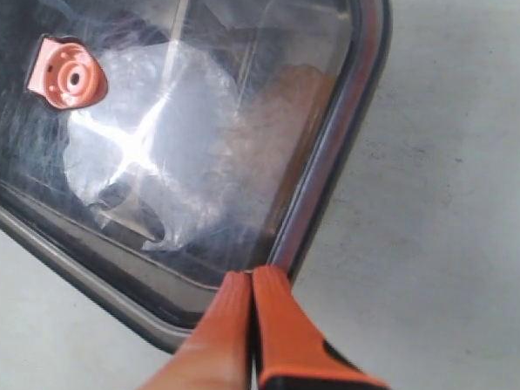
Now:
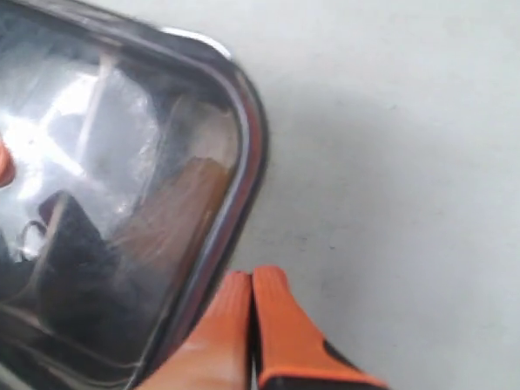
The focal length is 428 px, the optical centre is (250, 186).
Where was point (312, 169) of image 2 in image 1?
[436, 70]
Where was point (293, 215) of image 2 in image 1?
[411, 124]
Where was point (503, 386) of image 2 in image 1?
out of view
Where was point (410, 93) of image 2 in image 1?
out of view
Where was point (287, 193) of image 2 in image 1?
[404, 100]
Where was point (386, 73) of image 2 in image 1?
out of view
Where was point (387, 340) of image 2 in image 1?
out of view
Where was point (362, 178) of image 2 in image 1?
[501, 77]
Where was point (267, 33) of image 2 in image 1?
out of view
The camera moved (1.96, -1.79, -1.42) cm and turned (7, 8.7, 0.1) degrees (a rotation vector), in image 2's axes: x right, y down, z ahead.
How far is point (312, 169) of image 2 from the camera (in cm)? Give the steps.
Same point in image 1: (436, 70)
Lens distortion: small
Without the rotation = (436, 70) rotated by (-7, -8.7, -0.1) degrees = (359, 129)
Shift in x = 359 - 312 = 47 px
Pixels from centre = 359 - 250 = 109 px
Depth = (focal length * move right - pixels from centre * move ahead) / shift = (428 * 1.96 - 109 * (-1.42)) / 47 = (838.88 - (-154.78)) / 47 = 993.66 / 47 = 21.1 cm
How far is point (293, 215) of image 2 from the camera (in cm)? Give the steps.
Same point in image 1: (411, 124)
Lens distortion: small
Without the rotation = (411, 124) rotated by (-7, -8.7, -0.1) degrees = (339, 178)
Shift in x = 339 - 293 = 46 px
Pixels from centre = 339 - 250 = 89 px
Depth = (focal length * move right - pixels from centre * move ahead) / shift = (428 * 1.96 - 89 * (-1.42)) / 46 = (838.88 - (-126.38)) / 46 = 965.26 / 46 = 21.0 cm
